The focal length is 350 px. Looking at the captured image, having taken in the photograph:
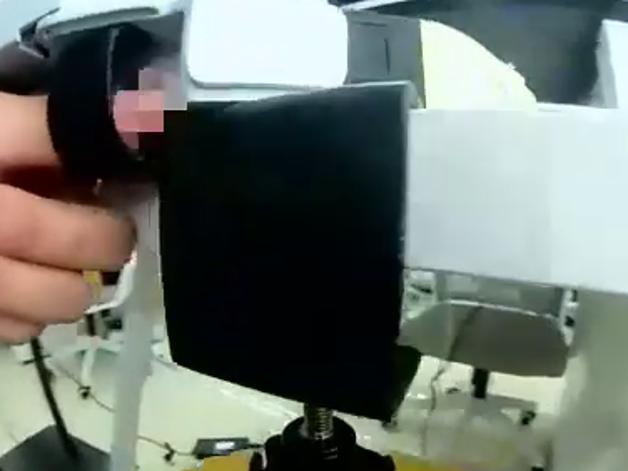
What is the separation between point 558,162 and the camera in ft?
0.123

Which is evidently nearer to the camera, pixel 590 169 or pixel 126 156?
pixel 590 169

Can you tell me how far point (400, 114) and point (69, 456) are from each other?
1.109 m

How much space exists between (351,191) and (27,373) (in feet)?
6.481

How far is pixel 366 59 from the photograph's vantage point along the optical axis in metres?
0.072

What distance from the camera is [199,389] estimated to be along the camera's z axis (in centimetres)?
131.3

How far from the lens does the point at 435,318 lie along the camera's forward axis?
0.846 metres

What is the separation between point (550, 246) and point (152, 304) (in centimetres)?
65.7

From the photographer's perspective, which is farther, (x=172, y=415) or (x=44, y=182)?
(x=172, y=415)

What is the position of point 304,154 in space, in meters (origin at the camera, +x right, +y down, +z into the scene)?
(-0.001, -0.013, 0.055)

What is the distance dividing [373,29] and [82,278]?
0.100 m

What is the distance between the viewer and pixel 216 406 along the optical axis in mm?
1192

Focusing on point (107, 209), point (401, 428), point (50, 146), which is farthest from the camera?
point (401, 428)

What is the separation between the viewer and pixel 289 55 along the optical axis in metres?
0.062

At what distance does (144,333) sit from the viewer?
1.948 ft

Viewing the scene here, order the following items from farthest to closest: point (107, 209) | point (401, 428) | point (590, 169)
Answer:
point (401, 428) > point (107, 209) > point (590, 169)

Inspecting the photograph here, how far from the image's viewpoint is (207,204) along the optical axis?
0.064m

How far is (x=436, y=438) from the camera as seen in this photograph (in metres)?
0.971

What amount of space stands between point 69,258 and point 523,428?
1.342 m

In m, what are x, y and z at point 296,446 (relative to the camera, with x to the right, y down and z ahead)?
(-0.005, 0.057, 0.084)

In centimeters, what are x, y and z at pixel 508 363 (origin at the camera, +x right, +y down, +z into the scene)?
(47.6, 29.9, 72.8)

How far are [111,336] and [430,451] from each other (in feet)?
4.524

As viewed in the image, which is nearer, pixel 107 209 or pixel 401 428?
pixel 107 209
